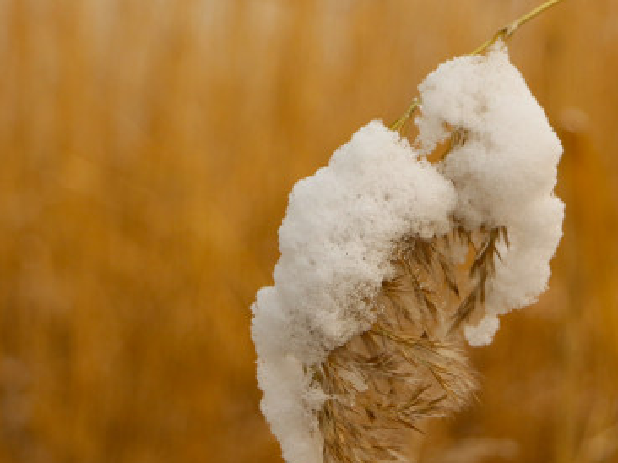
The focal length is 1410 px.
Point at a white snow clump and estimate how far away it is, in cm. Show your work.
Position in the image: (389, 215)
Edge pixels: (267, 418), (520, 78)
Span in the image = sqrt((520 - 267)^2 + (418 - 78)^2) = 424 px
True span ≈ 12.9 cm
Depth = focal length * true span / span in the image = 1410 * 12.9 / 424 = 42.9 cm
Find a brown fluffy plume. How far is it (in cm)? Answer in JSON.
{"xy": [401, 391], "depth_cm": 44.8}
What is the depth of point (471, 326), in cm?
46.5
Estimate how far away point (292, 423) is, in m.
0.443
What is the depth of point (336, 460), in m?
0.434
